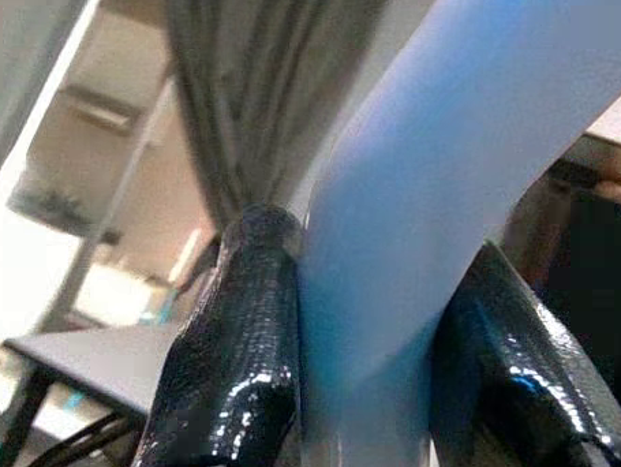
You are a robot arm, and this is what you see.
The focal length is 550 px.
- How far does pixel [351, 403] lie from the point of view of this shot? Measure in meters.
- Approximately 0.074 meters.
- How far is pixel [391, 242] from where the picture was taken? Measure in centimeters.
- Approximately 6.4 centimeters.
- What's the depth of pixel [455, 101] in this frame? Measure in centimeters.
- Approximately 6.0 centimeters.
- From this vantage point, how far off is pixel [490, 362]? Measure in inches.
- Approximately 2.3 inches.
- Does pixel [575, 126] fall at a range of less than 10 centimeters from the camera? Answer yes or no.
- Yes.
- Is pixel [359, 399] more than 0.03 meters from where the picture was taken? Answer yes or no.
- Yes.
